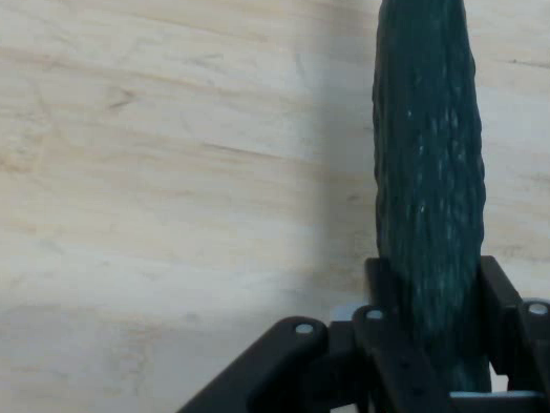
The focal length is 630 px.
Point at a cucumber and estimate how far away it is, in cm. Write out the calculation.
Position in the image: (428, 168)
Edges: (377, 182), (483, 178)
Apparent span = √((483 - 377)² + (182 - 178)²) = 106 px
Physical span ≈ 3.0 cm
Depth = focal length · physical span / apparent span = 630 · 3.0 / 106 = 17.8 cm
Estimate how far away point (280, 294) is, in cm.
23.6
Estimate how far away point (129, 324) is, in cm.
22.6
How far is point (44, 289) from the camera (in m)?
0.225
